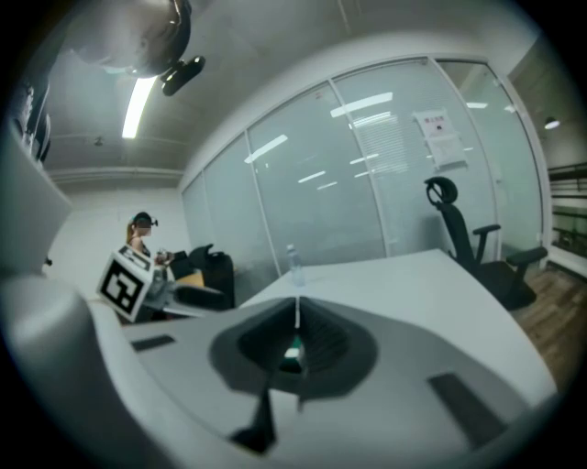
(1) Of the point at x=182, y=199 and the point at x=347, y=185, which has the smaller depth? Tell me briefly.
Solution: The point at x=347, y=185 is nearer the lens.
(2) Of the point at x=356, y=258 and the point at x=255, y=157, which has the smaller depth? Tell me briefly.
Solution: The point at x=356, y=258 is nearer the lens.
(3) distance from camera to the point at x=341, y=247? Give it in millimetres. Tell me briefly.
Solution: Its depth is about 1132mm.
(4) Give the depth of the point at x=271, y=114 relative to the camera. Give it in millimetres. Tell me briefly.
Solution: Maybe 1205mm.
